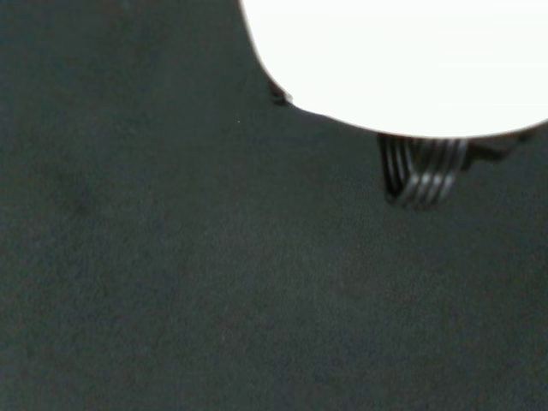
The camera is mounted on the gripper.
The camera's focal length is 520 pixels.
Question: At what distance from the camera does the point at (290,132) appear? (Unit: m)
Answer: 0.280 m

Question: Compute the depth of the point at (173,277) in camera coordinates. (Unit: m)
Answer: 0.295 m

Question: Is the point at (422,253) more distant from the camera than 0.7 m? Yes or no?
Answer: No

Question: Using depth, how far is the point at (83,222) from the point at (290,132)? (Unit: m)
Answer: 0.130 m

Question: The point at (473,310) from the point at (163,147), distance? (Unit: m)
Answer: 0.186 m

